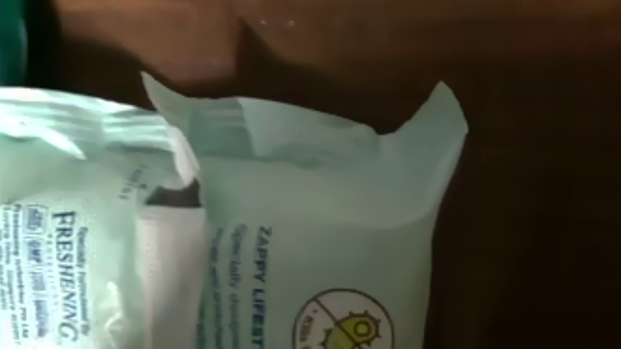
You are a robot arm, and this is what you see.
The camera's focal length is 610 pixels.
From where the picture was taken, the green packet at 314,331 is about eight centimetres away.
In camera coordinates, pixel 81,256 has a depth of nine centimetres.
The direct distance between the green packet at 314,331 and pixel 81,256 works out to four centimetres.
